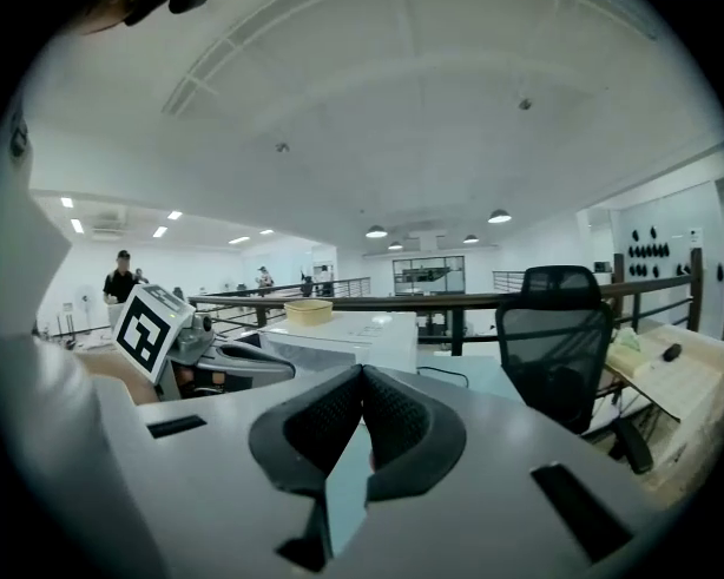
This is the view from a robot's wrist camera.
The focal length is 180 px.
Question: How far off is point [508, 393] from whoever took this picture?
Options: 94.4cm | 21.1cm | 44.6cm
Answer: 44.6cm

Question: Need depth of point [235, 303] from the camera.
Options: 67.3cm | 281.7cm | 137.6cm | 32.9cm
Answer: 137.6cm

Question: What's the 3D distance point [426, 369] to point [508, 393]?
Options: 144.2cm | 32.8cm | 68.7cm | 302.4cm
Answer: 32.8cm

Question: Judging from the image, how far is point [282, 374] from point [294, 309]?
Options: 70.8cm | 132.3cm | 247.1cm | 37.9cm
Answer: 37.9cm

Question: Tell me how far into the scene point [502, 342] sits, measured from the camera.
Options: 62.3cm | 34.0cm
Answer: 62.3cm

